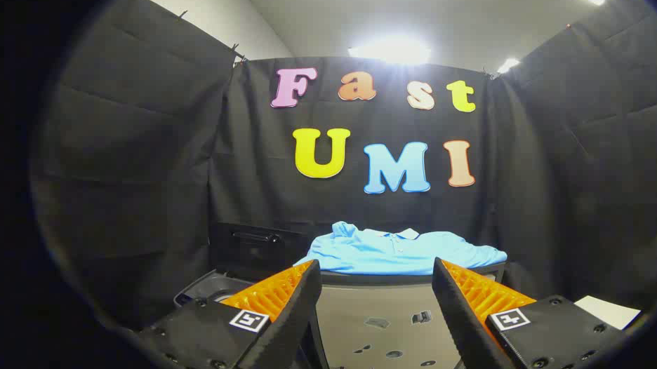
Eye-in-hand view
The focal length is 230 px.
In this picture, how far from the camera is the spot at pixel (328, 92)? (Unit: centimetres) Answer in JSON.
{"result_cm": 133}
Is the spot at pixel (370, 277) less than 50 cm away from where the picture was taken? Answer in JSON.
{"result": true}
Find the distance between the spot at pixel (257, 304) and the camera. (Unit: centimetres) Answer in JSON.
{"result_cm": 10}
Please tell me the depth of the spot at pixel (239, 119) as seen from the camera. (Unit: centimetres) Answer in JSON.
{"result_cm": 129}
